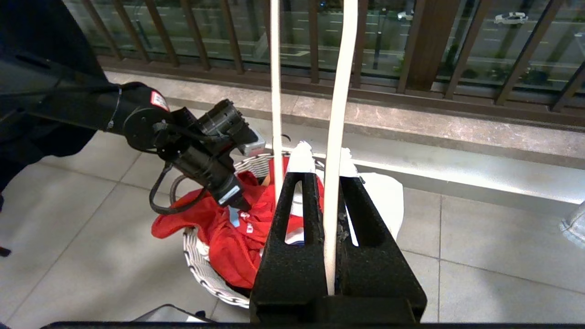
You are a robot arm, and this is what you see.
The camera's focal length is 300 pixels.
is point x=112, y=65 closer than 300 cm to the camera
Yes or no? Yes
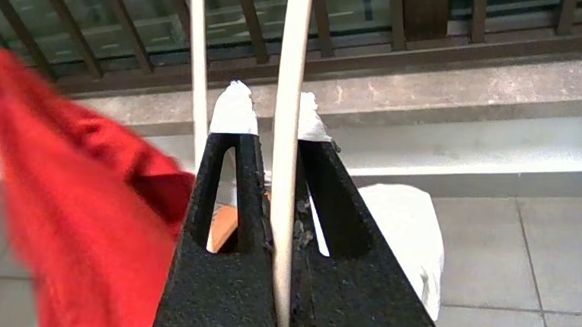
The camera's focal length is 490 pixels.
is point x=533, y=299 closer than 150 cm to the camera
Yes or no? Yes
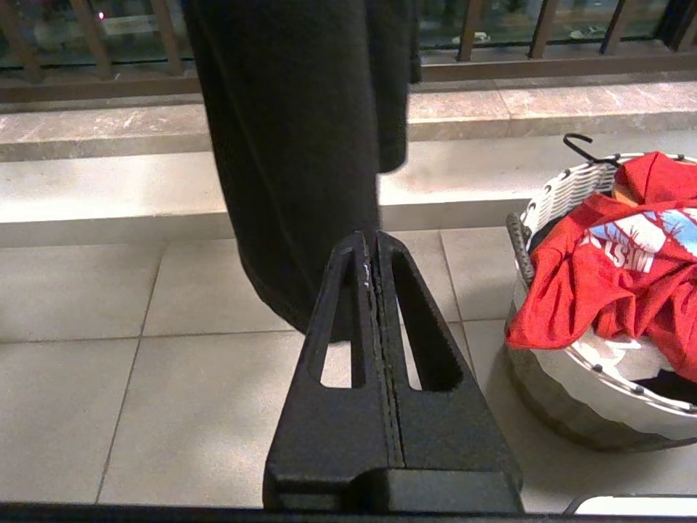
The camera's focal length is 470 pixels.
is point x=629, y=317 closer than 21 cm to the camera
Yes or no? No
